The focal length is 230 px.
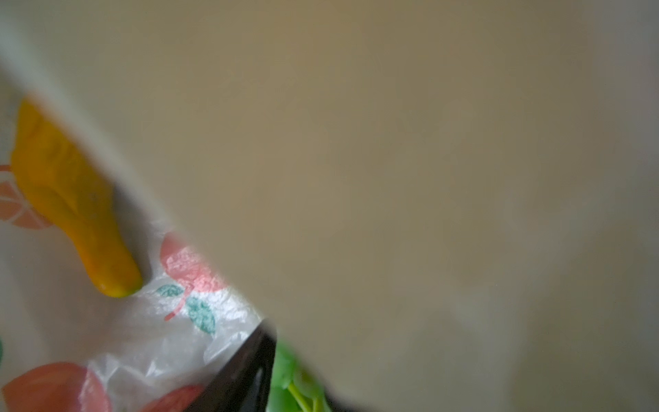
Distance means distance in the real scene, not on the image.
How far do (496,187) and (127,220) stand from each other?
0.199 m

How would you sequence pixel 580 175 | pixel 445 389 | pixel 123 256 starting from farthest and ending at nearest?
1. pixel 580 175
2. pixel 123 256
3. pixel 445 389

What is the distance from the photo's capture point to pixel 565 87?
145 millimetres

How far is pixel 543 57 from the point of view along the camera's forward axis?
0.142 m

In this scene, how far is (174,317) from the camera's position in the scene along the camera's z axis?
115mm

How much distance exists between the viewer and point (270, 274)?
0.392 feet

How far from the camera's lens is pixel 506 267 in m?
0.138

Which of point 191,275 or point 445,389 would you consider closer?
point 445,389

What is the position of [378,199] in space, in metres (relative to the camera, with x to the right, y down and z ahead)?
(0.019, 0.000, 0.128)

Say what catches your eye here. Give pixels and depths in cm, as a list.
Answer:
- yellow banana (71,203): 9.5 cm

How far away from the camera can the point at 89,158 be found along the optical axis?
3.98 inches

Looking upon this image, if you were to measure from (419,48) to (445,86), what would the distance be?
2.5 cm

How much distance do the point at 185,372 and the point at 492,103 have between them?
0.216 m

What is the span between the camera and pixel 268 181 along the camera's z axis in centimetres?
12.1

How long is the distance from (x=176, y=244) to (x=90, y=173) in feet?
0.142

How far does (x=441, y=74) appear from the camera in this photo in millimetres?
134

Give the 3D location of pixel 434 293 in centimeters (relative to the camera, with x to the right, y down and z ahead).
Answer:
(5.1, 5.0, 13.1)

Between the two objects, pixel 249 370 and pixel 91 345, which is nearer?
pixel 249 370
